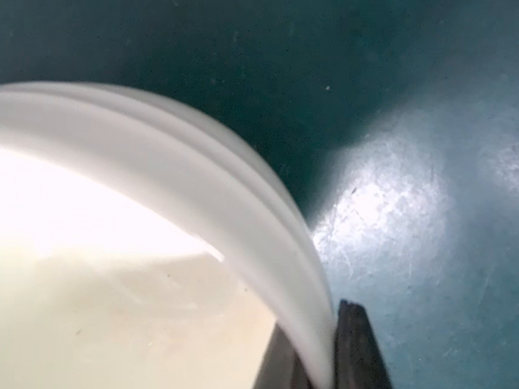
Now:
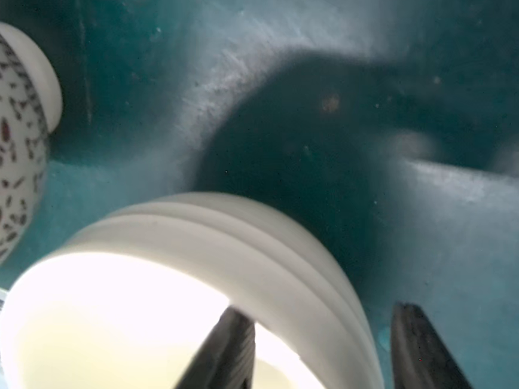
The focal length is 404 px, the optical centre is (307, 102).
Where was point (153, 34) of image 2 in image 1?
out of view
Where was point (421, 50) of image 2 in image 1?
out of view
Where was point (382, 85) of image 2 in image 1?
out of view
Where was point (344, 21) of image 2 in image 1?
out of view
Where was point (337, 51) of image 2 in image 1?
out of view
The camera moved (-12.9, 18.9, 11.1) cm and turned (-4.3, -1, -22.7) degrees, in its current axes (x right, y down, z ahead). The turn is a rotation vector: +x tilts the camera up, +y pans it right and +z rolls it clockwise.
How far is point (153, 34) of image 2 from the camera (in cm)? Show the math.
In image 1: out of view, so can't triangulate
Estimated depth ≈ 14.5 cm
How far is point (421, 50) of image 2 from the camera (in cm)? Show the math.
In image 1: out of view, so can't triangulate
Estimated depth ≈ 12.0 cm
